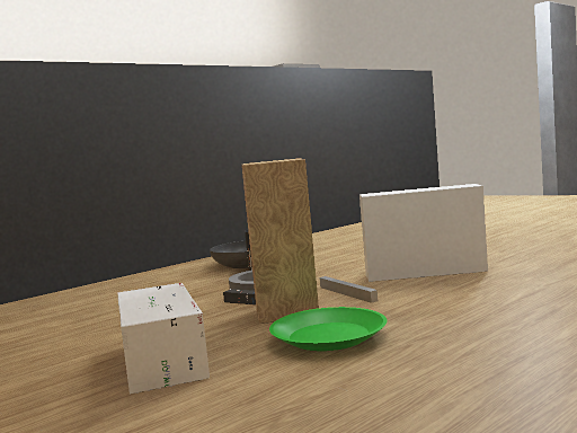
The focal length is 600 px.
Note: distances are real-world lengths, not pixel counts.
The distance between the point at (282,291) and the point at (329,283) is 6 in.
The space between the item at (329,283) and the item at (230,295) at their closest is 4 in.
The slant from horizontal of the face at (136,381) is 90°.
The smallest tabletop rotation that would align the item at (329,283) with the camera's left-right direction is 61°.
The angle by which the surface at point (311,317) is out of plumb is 54°.
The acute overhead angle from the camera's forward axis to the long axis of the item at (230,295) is 57°.
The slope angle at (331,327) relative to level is 1°.
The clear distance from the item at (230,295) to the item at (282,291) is 1 in.
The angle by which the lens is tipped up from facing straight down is 84°.
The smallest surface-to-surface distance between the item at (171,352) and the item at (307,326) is 3 in.
